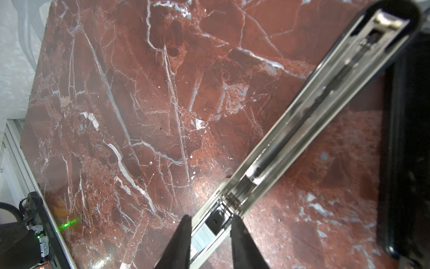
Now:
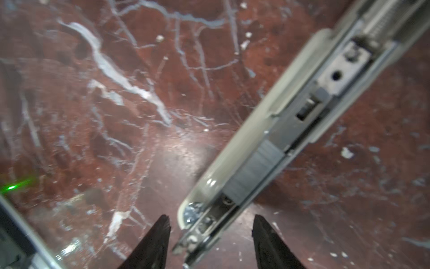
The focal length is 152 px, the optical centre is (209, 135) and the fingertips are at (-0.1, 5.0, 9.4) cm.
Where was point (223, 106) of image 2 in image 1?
[182, 210]
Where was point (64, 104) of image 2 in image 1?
[100, 186]
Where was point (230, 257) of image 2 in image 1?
out of view
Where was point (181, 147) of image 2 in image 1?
[160, 229]
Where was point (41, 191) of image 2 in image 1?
[82, 236]
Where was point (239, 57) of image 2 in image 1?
[190, 184]
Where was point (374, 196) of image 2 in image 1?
out of view
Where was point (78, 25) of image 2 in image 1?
[112, 146]
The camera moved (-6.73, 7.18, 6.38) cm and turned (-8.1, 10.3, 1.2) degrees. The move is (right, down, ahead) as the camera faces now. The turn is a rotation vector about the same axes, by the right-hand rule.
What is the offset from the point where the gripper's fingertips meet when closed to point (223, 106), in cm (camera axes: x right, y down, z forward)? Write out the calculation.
Match in image 1: (182, 210)
Lens distortion: small, but non-square pixels can throw off triangulation
Depth ≈ 10.3 cm
Right of the camera ≈ 0.9 cm
Down from the camera ≈ -1.8 cm
Offset = (right, down, depth) − fingertips = (0.9, -1.8, 10.3) − (-0.1, 5.0, 9.4) = (1.0, -6.8, 0.9) cm
Between the fingers? no
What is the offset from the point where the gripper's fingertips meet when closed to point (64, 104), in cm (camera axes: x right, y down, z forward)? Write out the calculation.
Match in image 1: (100, 186)
Lens distortion: small, but non-square pixels can throw off triangulation
Depth ≈ 14.1 cm
Right of the camera ≈ -13.5 cm
Down from the camera ≈ -2.7 cm
Offset = (right, down, depth) − fingertips = (-13.5, -2.7, 14.1) − (-0.1, 5.0, 9.4) = (-13.4, -7.7, 4.7) cm
Between the fingers? no
